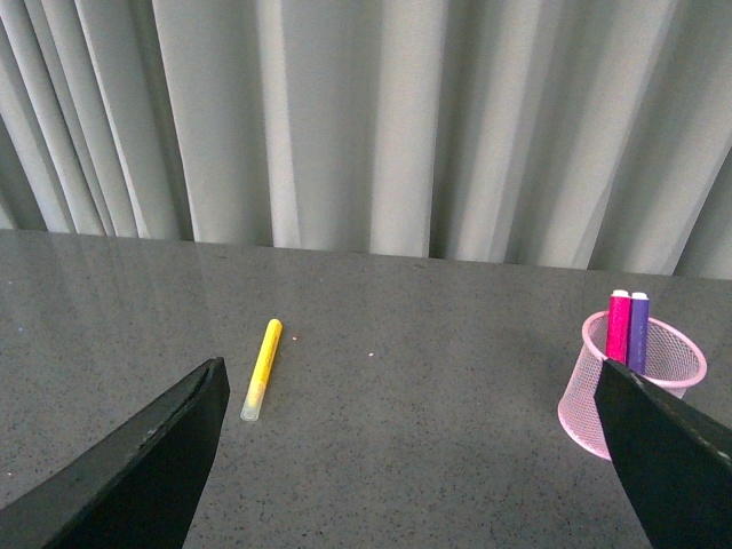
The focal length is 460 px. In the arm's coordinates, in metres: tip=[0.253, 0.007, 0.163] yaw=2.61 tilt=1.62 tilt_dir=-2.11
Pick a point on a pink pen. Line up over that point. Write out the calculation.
Pink pen: pixel (619, 315)
Going straight down, the gripper lands: below the image
Error right in the image ≈ 0.192 m
Error up in the image ≈ 0.220 m
Image right, in the arm's axes = (cos(yaw), sin(yaw)) = (cos(2.61), sin(2.61)) = (-0.862, 0.507)
Image up, in the arm's axes = (-sin(yaw), cos(yaw)) = (-0.507, -0.862)
Move = error right × image right + error up × image up = 0.192 × (-0.862, 0.507) + 0.220 × (-0.507, -0.862) = (-0.277, -0.092) m
Goal = tip + move = (0.253, 0.007) + (-0.277, -0.092) = (-0.024, -0.085) m
Length of the move = √((-0.277)² + (-0.092)²) = 0.292 m
Lined up to begin with (within 0.02 m)? 0.292 ≥ 0.02, so no
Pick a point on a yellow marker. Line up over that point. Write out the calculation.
Yellow marker: pixel (253, 403)
Going straight down, the gripper lands: below the image
Error right in the image ≈ -0.104 m
Error up in the image ≈ 0.238 m
Image right, in the arm's axes = (cos(yaw), sin(yaw)) = (cos(2.61), sin(2.61)) = (-0.862, 0.507)
Image up, in the arm's axes = (-sin(yaw), cos(yaw)) = (-0.507, -0.862)
Move = error right × image right + error up × image up = -0.104 × (-0.862, 0.507) + 0.238 × (-0.507, -0.862) = (-0.031, -0.258) m
Goal = tip + move = (0.253, 0.007) + (-0.031, -0.258) = (0.222, -0.251) m
Length of the move = √((-0.031)² + (-0.258)²) = 0.260 m
Lined up to begin with (within 0.02 m)? 0.260 ≥ 0.02, so no
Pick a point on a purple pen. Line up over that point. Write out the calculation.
Purple pen: pixel (638, 303)
Going straight down, the gripper lands: below the image
Error right in the image ≈ 0.209 m
Error up in the image ≈ 0.226 m
Image right, in the arm's axes = (cos(yaw), sin(yaw)) = (cos(2.61), sin(2.61)) = (-0.862, 0.507)
Image up, in the arm's axes = (-sin(yaw), cos(yaw)) = (-0.507, -0.862)
Move = error right × image right + error up × image up = 0.209 × (-0.862, 0.507) + 0.226 × (-0.507, -0.862) = (-0.295, -0.089) m
Goal = tip + move = (0.253, 0.007) + (-0.295, -0.089) = (-0.042, -0.082) m
Length of the move = √((-0.295)² + (-0.089)²) = 0.308 m
Lined up to begin with (within 0.02 m)? 0.308 ≥ 0.02, so no
